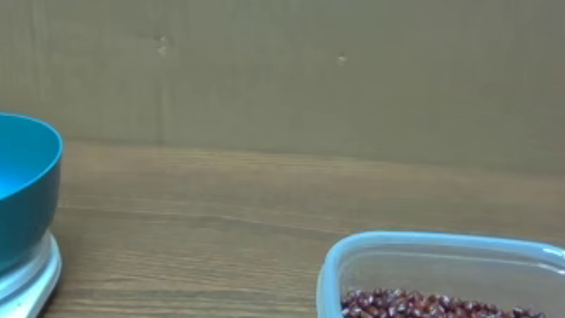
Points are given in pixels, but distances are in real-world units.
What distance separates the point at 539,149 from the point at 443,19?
172 millimetres

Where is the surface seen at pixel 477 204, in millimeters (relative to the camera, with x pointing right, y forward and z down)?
(179, 545, 43)

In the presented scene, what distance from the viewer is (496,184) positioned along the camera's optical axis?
0.590 metres

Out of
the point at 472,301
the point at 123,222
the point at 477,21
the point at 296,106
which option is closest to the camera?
the point at 472,301

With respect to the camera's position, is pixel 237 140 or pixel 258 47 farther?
pixel 237 140

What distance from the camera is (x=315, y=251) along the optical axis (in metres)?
0.456

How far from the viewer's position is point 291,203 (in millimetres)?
527

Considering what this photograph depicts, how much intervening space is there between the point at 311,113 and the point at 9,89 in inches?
13.75

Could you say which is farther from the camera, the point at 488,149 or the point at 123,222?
the point at 488,149

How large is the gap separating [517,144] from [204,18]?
1.145 ft

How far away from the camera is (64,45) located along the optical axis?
59.8 centimetres

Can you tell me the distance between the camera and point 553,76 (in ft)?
1.908

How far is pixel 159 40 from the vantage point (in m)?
0.591

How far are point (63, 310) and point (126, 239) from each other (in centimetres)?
9.5

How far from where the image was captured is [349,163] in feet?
2.019

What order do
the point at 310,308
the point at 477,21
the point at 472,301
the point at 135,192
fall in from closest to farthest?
the point at 472,301, the point at 310,308, the point at 135,192, the point at 477,21

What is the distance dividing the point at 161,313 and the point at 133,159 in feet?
0.848

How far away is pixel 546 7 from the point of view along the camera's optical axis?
557 mm

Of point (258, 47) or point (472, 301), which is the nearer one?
point (472, 301)

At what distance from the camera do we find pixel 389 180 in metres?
0.581

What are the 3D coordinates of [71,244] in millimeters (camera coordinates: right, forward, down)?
(-172, 440, 70)

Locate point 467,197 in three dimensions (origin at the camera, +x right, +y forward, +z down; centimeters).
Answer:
(17.4, 55.8, 3.7)

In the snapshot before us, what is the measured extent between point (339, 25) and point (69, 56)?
29.4 cm
